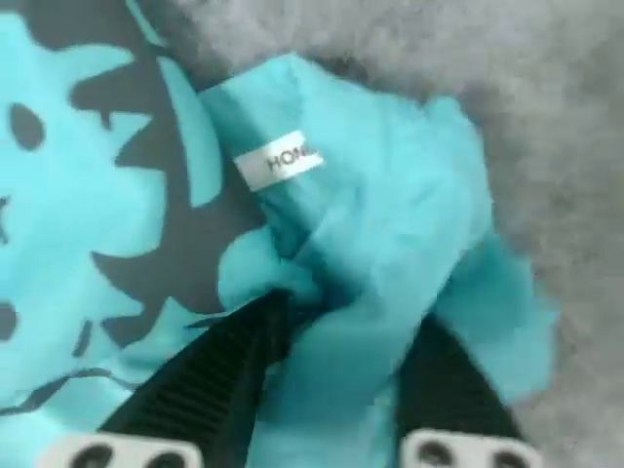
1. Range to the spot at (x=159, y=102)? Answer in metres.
0.115 m
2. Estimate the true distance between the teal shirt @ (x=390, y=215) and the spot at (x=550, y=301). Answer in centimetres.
6.6 cm
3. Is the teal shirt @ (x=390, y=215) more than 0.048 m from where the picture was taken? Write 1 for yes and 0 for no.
1
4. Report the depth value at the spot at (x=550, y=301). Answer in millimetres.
143 mm
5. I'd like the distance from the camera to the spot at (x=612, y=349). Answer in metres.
0.147 m
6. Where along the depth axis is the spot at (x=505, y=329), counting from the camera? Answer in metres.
0.127 m
